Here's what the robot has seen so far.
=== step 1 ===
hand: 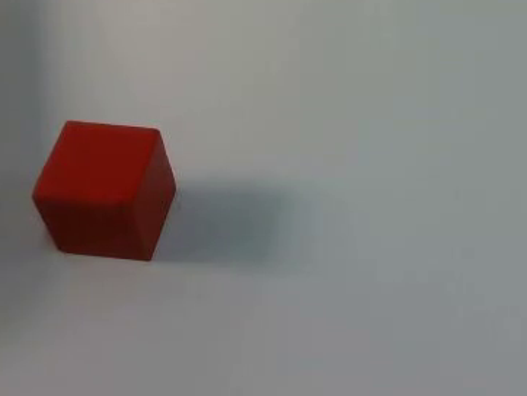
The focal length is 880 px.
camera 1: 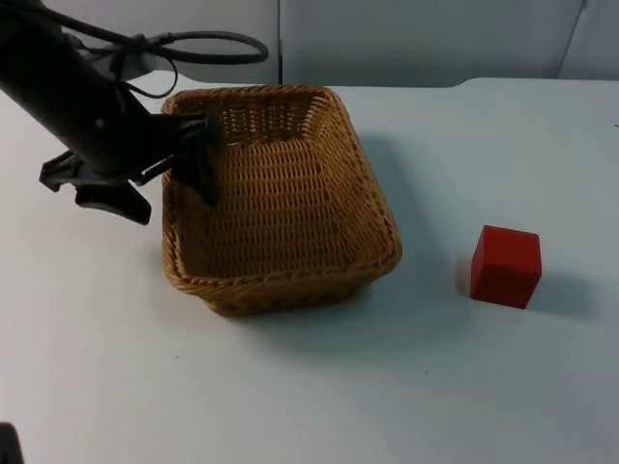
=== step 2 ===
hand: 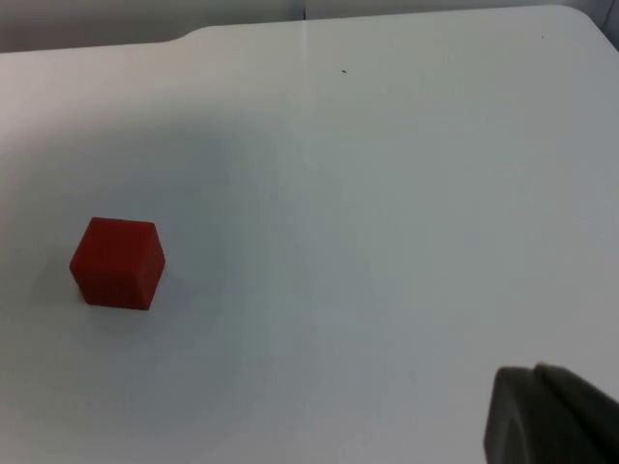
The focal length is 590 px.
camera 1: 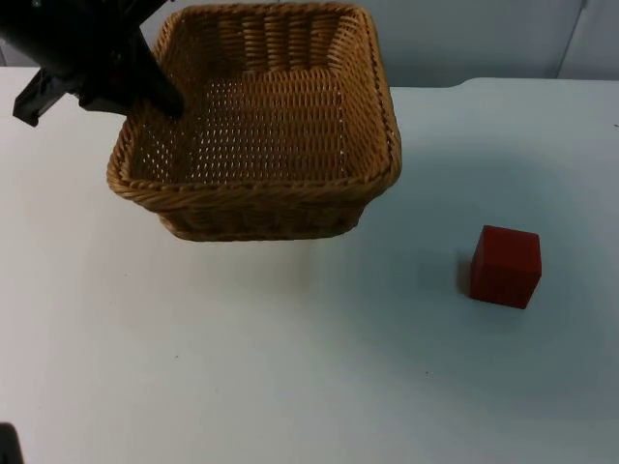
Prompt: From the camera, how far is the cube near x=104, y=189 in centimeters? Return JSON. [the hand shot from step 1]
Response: {"result_cm": 42.0}

